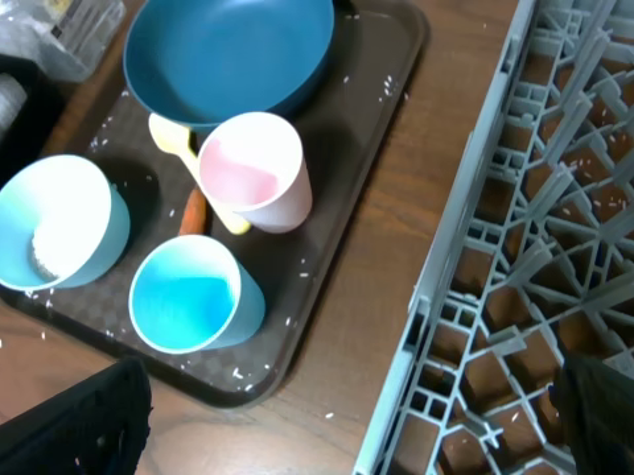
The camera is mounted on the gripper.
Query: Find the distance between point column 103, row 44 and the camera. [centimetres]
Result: 47.9 centimetres.
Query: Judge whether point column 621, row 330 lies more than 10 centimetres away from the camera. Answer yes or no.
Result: Yes.
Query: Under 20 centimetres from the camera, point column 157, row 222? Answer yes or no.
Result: No.
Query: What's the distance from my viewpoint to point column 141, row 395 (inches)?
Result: 3.8 inches.
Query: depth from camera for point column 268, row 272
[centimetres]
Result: 36.3 centimetres.
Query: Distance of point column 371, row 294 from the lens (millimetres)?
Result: 343 millimetres.
